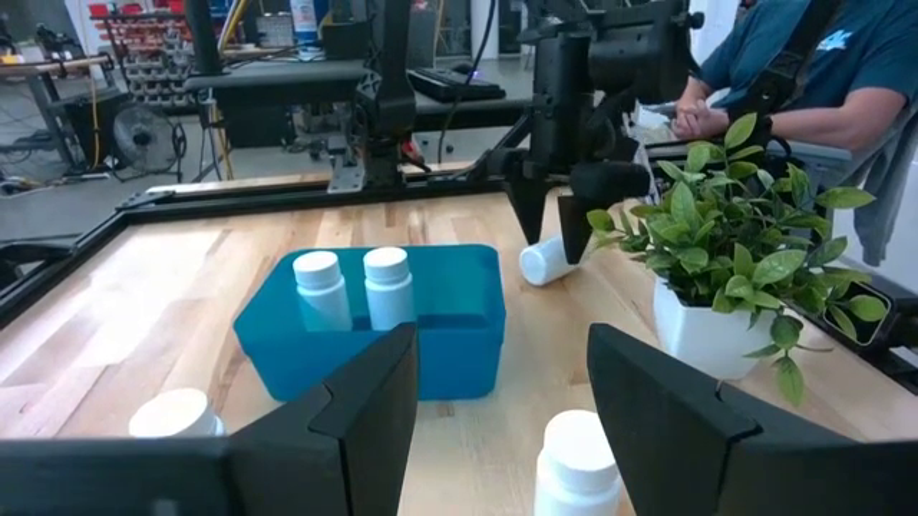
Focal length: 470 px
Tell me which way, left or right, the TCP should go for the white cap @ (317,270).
Left, that's it.
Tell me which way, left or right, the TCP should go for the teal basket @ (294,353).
Left, that's it.
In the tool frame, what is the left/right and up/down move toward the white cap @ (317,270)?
Shift 4.9 inches left and 3.0 inches down.
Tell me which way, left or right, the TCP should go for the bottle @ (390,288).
Left, that's it.
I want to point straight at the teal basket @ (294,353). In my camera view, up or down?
Down from the camera's view.
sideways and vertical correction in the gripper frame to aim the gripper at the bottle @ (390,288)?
It's 2.7 inches left and 3.7 inches down in the gripper's frame.
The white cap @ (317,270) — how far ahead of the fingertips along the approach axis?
The white cap @ (317,270): 9.7 inches.
